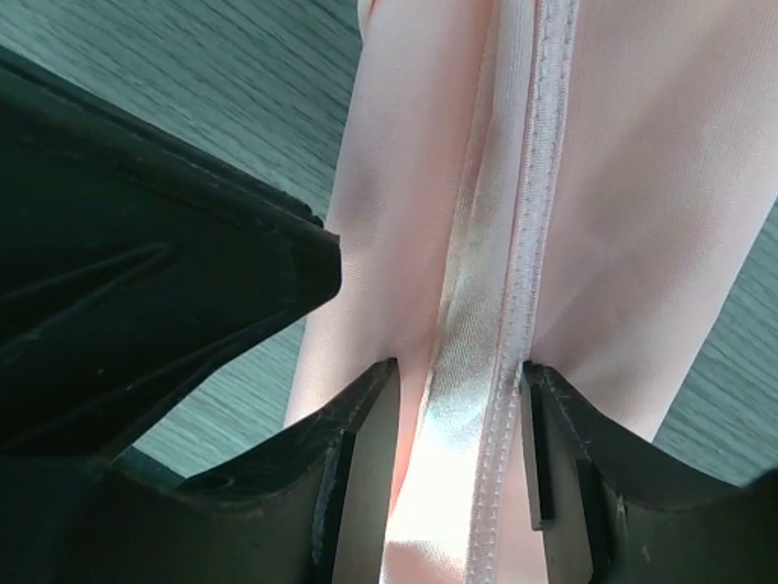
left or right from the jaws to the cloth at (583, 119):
right
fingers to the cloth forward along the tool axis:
2.5 cm
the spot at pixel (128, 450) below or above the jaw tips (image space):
below
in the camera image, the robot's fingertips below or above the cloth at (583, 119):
below
